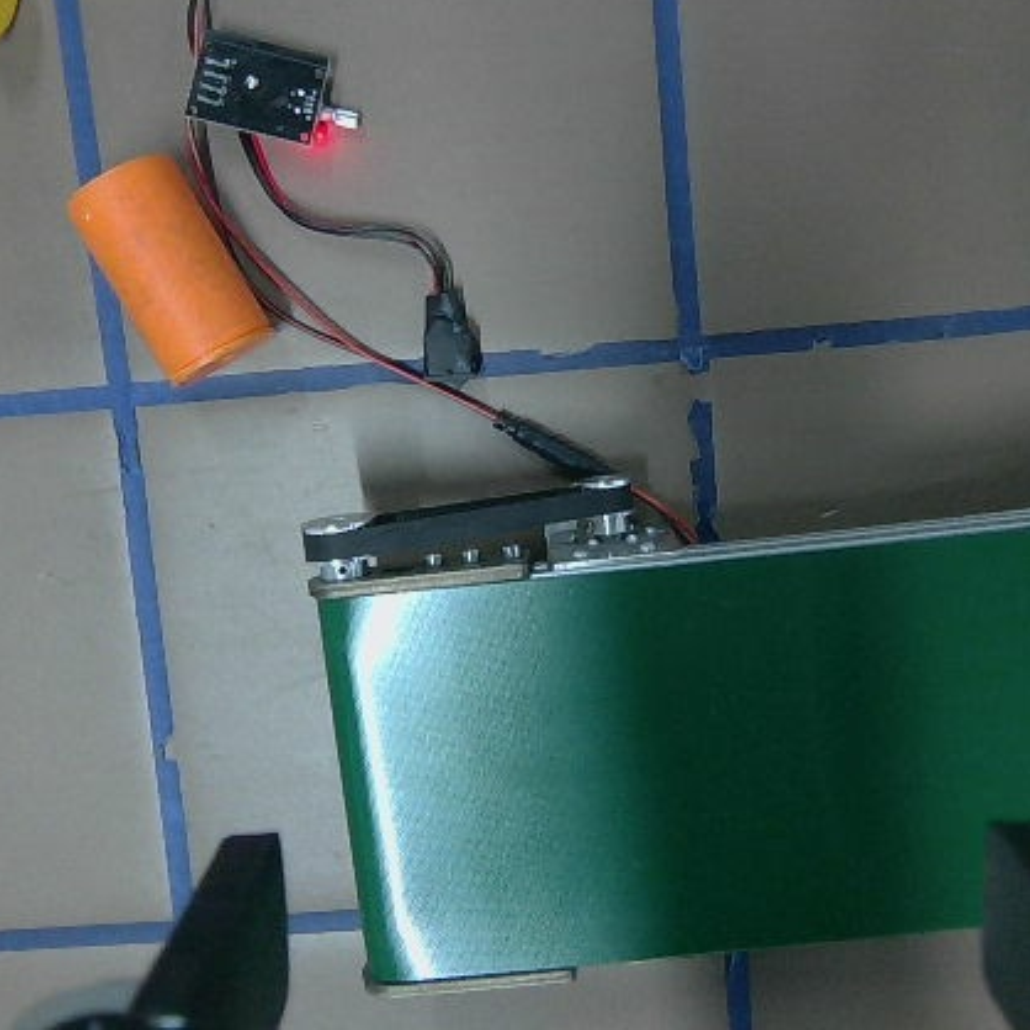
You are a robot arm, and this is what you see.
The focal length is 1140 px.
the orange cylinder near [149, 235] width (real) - 0.04 m
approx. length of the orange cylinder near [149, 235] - 0.08 m
